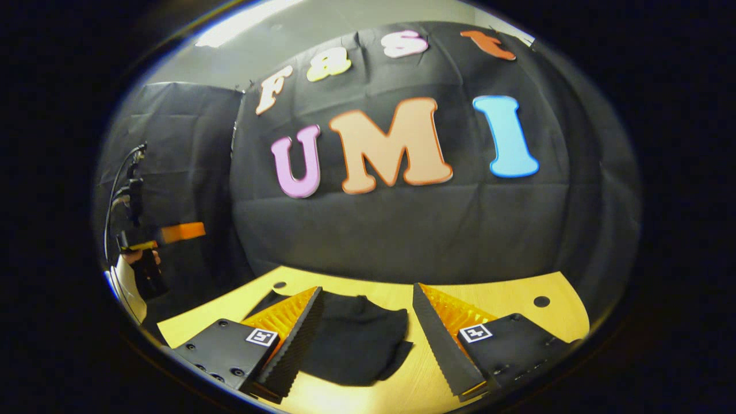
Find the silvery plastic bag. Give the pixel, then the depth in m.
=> Not found
Estimate depth: the point at column 219, row 300. Answer in m.
=> Roughly 0.47 m
Along the viewing direction, how far away is the table near column 517, row 296? Answer in m.
=> Roughly 0.33 m
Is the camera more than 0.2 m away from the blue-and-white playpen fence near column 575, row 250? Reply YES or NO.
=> Blue-and-white playpen fence not visible
What distance separates the point at column 489, row 127 from the camera? Answer in m.
=> Roughly 0.36 m
